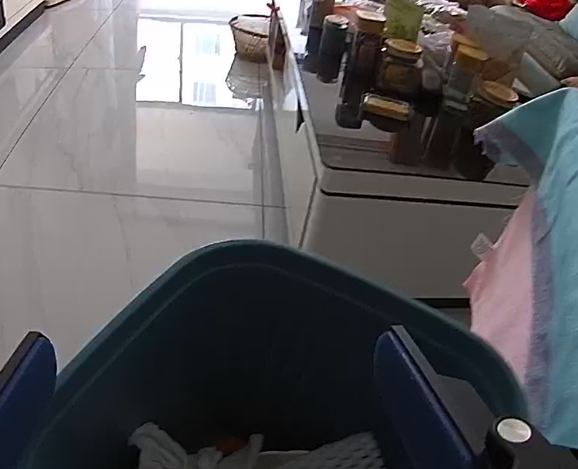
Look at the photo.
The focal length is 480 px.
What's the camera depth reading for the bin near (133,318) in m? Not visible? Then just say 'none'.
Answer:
about 0.207 m
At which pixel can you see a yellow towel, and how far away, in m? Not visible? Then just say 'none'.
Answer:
none
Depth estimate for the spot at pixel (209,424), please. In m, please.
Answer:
about 0.274 m
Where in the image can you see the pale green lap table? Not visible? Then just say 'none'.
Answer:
none
